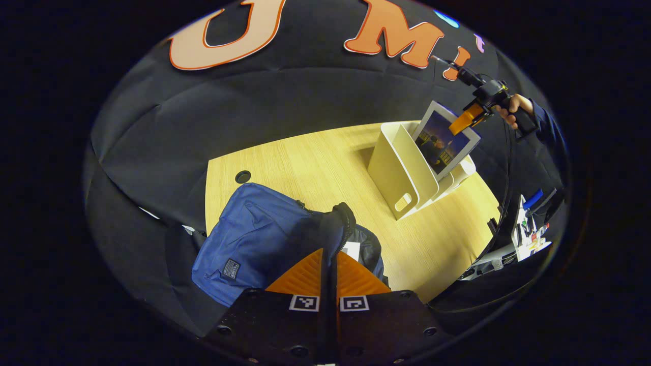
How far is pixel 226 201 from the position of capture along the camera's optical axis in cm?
45.7

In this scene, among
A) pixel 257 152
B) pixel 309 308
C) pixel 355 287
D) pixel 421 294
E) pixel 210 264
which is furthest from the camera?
pixel 257 152

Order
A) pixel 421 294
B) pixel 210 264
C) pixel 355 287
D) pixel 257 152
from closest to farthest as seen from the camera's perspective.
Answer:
1. pixel 355 287
2. pixel 210 264
3. pixel 421 294
4. pixel 257 152

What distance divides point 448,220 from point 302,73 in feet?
2.316

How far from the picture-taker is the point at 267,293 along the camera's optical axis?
0.220ft

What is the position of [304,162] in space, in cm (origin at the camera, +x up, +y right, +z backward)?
(9.5, -7.1, -55.3)

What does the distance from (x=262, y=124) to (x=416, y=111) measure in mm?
723

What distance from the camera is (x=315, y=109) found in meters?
0.498

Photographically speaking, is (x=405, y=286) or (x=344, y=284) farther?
(x=405, y=286)

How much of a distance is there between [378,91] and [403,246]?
0.604m

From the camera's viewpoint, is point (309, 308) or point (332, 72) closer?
point (309, 308)

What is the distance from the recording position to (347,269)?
0.105m

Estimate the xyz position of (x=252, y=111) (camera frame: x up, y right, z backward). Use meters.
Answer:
(0.263, -0.224, -0.414)

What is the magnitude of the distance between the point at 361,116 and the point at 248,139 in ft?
1.502

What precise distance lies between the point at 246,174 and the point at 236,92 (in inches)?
12.21

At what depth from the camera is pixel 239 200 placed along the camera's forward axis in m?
0.342

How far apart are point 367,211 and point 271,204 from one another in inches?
10.73

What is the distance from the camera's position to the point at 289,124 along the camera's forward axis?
0.535m

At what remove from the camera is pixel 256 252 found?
0.988 feet

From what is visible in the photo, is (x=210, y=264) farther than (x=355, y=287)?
Yes

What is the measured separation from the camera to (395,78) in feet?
1.386

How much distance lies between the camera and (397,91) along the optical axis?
0.492m

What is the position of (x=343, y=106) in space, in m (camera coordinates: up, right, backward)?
(0.333, 0.067, -0.524)
